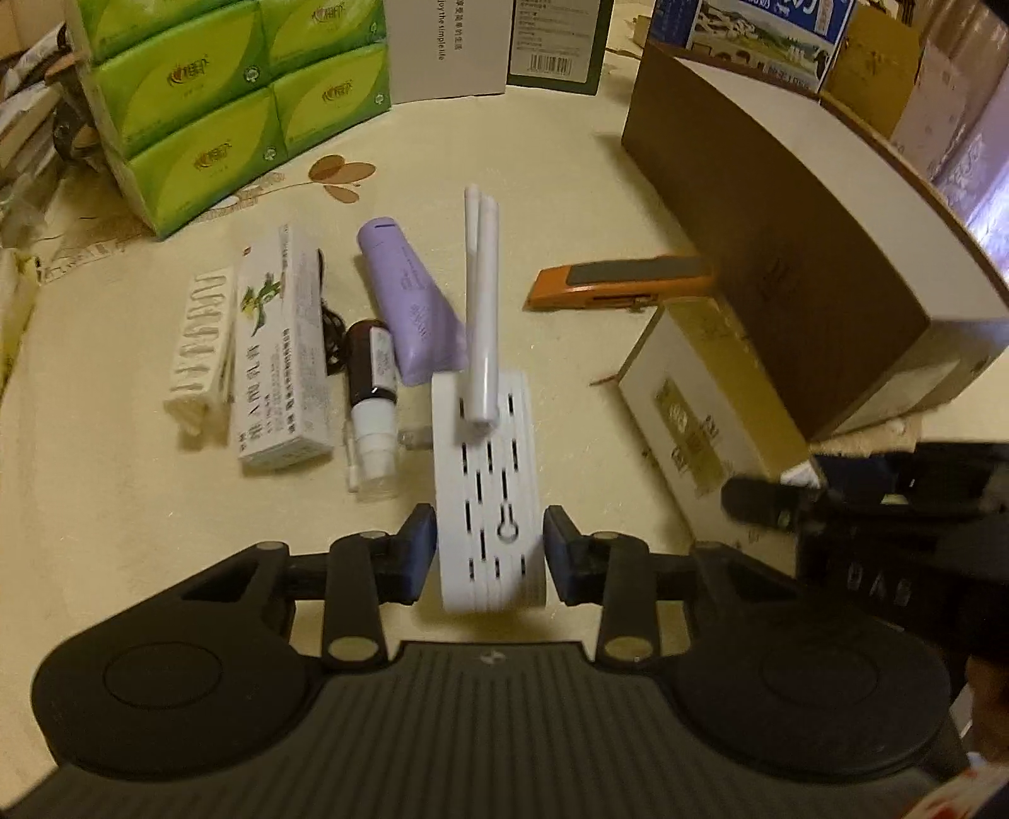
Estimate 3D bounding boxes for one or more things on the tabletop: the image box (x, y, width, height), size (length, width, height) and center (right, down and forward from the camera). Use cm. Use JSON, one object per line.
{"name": "white box", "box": [232, 225, 101, 244], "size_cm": [11.8, 4.6, 5.0], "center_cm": [-11.0, -3.0, 21.2]}

